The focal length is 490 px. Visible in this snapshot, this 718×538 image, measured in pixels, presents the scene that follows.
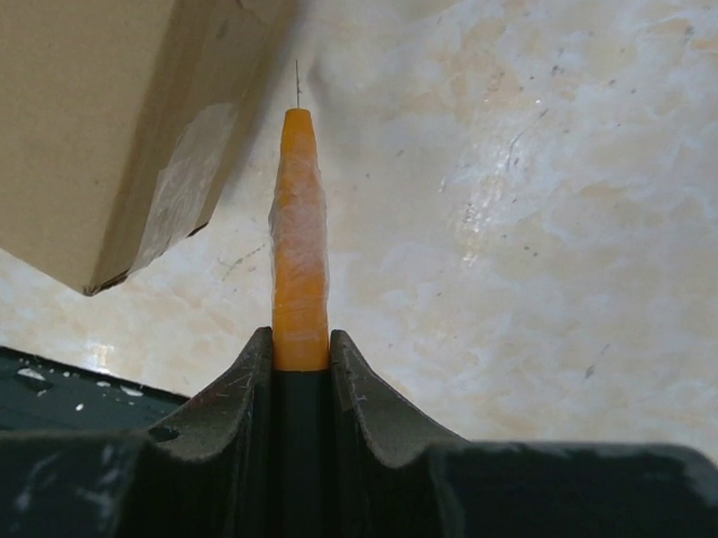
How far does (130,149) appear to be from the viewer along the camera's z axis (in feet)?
0.427

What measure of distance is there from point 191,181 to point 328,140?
75mm

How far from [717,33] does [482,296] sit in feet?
0.481

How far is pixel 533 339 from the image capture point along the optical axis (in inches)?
10.38

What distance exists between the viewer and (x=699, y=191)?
0.767 feet

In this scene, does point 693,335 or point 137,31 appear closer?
point 137,31

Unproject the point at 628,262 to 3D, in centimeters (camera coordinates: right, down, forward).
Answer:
(13.1, -0.3, 24.7)

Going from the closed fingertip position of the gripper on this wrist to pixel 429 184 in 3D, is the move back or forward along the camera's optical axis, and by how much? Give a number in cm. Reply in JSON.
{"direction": "forward", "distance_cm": 8.9}

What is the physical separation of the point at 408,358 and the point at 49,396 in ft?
0.741

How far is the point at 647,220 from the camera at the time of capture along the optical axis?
239 mm

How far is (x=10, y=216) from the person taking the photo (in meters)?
0.138

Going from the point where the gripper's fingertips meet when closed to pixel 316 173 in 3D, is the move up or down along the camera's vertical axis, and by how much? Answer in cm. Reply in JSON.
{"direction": "up", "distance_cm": 5.2}

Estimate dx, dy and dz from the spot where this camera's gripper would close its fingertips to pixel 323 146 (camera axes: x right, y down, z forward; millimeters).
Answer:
(-1, -80, 84)

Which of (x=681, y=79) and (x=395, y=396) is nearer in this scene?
(x=395, y=396)

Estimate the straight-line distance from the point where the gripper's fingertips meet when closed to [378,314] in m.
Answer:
0.117

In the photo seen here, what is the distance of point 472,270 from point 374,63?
11.1 centimetres

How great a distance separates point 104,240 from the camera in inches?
5.46

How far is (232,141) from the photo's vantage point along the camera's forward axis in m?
0.215

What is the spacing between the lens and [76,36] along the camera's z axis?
12.2 cm

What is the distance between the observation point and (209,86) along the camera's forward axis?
15.7cm

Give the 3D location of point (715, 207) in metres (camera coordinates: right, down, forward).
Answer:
(0.164, -0.028, 0.236)

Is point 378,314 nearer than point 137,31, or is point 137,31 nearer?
point 137,31

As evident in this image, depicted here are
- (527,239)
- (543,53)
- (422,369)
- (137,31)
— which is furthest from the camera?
(422,369)

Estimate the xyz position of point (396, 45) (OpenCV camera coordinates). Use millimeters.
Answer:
(16, -98, 216)

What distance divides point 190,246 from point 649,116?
0.226 metres

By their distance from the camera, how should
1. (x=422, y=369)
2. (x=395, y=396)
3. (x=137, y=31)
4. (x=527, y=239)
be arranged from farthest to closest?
(x=422, y=369)
(x=527, y=239)
(x=137, y=31)
(x=395, y=396)

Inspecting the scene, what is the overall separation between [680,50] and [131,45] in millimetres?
217
